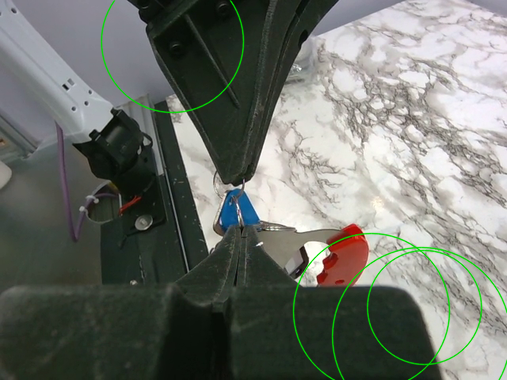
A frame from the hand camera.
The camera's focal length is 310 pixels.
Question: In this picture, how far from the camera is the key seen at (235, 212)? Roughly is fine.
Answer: About 154 millimeters

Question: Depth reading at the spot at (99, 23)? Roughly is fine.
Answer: About 605 millimeters

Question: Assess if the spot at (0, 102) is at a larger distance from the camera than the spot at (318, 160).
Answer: Yep

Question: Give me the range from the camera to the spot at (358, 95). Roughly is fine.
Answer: About 577 millimeters

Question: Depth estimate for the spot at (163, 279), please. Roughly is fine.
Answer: About 438 millimeters

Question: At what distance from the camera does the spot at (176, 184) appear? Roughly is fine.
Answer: About 546 millimeters

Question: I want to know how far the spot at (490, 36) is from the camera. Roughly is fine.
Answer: About 595 millimeters

